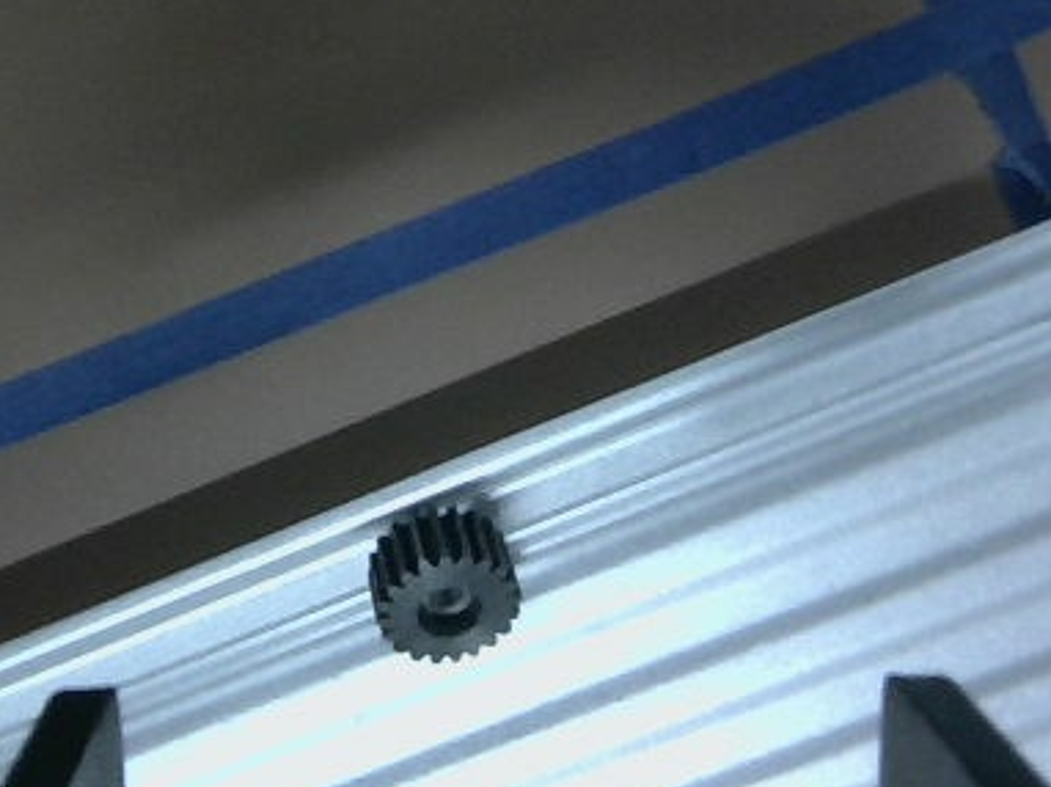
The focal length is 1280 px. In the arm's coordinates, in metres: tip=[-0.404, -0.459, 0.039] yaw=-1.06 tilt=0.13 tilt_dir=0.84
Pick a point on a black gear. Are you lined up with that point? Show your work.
Black gear: at (444, 587)
Where the gripper would land: (488, 651)
Gap right in the picture: about -0.006 m
Gap up in the picture: about 0.010 m
Picture right, in the arm's axes = (cos(yaw), sin(yaw)) = (cos(-1.06), sin(-1.06)) = (0.489, -0.872)
Picture up, in the arm's axes = (-sin(yaw), cos(yaw)) = (0.872, 0.489)
Move = gap right * picture right + gap up * picture up = -0.006 * (0.489, -0.872) + 0.010 * (0.872, 0.489) = (0.006, 0.010) m
New position = tip + move = (-0.404, -0.459) + (0.006, 0.010) = (-0.398, -0.449) m
Length of the move = sqrt(0.006^2 + 0.010^2) = 0.012 m
Lined up (within 0.02 m)? 0.012 < 0.02, so yes
